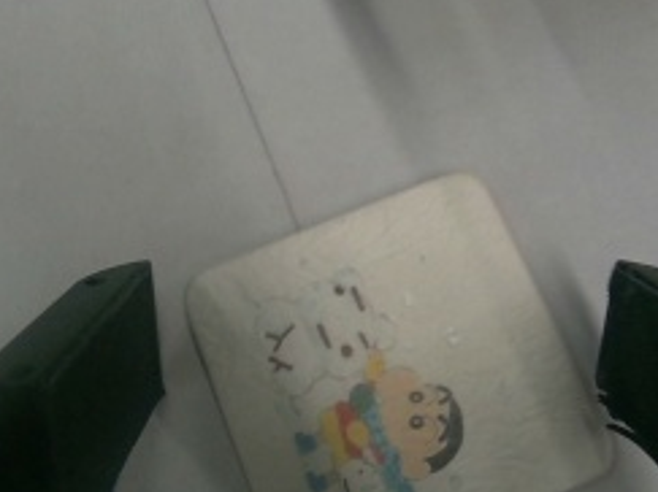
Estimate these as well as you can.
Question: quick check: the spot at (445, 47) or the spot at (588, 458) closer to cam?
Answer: The spot at (588, 458)

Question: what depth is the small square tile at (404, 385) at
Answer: 9.8 cm

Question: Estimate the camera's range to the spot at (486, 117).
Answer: 11.6 cm

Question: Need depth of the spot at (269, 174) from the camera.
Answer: 11.3 cm

